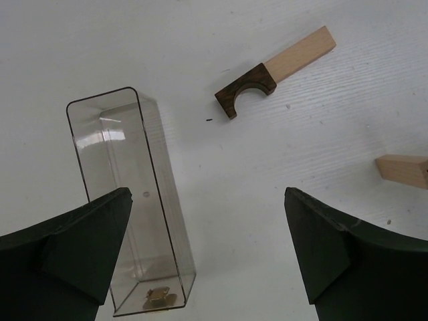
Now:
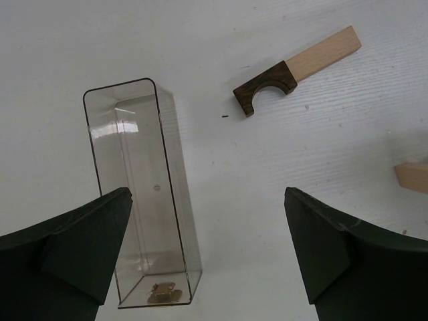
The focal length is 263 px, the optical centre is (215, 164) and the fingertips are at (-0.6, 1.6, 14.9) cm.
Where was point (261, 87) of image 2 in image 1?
[242, 89]
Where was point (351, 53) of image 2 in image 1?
[327, 52]
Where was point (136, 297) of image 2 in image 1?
[131, 304]
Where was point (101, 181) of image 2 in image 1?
[89, 190]
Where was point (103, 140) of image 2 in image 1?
[89, 149]
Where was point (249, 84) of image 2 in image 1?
[230, 87]
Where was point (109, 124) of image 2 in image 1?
[94, 133]
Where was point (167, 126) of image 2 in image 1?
[152, 132]
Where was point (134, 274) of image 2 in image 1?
[129, 281]
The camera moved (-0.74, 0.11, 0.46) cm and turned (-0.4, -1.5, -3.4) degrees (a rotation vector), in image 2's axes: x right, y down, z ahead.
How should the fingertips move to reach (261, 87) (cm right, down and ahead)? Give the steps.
Same point in image 1: (242, 89)
Lens distortion: small
With the camera's turn undone = (242, 89) rotated by (0.4, 1.5, 3.4) degrees = (254, 89)
Disparity in x = 254 - 261 = -7 px, too small to triangulate
Depth by eye ≈ 28.0 cm
Right of the camera = (x - centre x) * depth / focal length = (261 - 215) * 28.0 / 263 = 4.9 cm
Down from the camera = (y - centre y) * depth / focal length = (87 - 164) * 28.0 / 263 = -8.2 cm
Offset = (right, down, depth) - fingertips = (4.9, -8.2, 28.0) - (-0.6, 1.6, 14.9) = (5.5, -9.8, 13.1) cm
Between the fingers? no
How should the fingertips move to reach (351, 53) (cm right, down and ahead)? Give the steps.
Same point in image 1: (327, 52)
Lens distortion: small
With the camera's turn undone = (327, 52) rotated by (0.4, 1.5, 3.4) degrees = (342, 56)
Disparity in x = 342 - 351 = -9 px, too small to triangulate
Depth by eye ≈ 27.1 cm
Right of the camera ≈ 14.2 cm
Down from the camera ≈ -11.6 cm
Offset = (right, down, depth) - fingertips = (14.2, -11.6, 27.1) - (-0.6, 1.6, 14.9) = (14.8, -13.2, 12.2) cm
Between the fingers? no
